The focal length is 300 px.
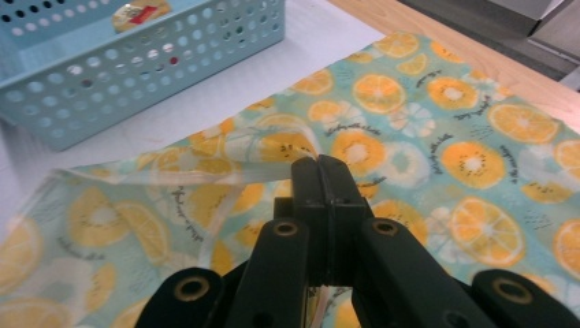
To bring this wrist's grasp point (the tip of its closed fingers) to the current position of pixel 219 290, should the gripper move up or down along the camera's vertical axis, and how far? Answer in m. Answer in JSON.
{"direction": "down", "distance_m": 0.018}

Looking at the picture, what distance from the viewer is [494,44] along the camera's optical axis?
1315 millimetres

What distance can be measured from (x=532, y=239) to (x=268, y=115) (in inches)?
8.82

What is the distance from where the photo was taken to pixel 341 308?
0.191 meters

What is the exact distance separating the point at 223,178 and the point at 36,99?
157 mm

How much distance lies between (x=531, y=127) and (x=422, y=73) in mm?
106

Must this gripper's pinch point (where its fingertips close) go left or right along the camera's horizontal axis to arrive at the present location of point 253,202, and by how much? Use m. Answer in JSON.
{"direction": "left", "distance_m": 0.037}

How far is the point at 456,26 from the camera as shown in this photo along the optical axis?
1.402 meters

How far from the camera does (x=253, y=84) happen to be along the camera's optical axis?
31.0cm

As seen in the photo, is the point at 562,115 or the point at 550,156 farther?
the point at 562,115

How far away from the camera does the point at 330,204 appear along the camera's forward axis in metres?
0.082

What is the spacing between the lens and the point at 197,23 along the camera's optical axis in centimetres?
26.2

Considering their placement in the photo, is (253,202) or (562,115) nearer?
(253,202)

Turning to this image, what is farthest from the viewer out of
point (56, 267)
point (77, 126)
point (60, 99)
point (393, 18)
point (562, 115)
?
point (393, 18)

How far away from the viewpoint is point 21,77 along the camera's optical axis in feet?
0.684

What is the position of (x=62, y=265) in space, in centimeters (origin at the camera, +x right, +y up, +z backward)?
(-16.5, -7.4, -21.4)

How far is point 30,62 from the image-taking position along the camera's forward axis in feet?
1.139

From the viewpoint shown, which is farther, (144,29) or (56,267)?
(144,29)

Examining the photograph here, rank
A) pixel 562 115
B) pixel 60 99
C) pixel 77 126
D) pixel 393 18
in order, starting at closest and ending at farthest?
pixel 60 99 < pixel 77 126 < pixel 562 115 < pixel 393 18

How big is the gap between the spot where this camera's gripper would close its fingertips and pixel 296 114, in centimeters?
17.1

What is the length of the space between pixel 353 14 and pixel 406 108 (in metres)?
0.207

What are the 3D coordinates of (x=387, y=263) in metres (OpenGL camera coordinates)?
(0.020, -0.020, -0.060)

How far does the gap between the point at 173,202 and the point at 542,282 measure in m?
0.262

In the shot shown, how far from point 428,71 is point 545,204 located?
6.04 inches

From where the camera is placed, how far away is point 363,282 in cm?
7.4

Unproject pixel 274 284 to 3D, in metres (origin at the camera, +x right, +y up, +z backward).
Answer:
(-0.003, -0.022, -0.055)

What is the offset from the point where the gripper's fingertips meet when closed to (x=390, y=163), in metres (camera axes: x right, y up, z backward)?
(0.074, 0.007, -0.132)
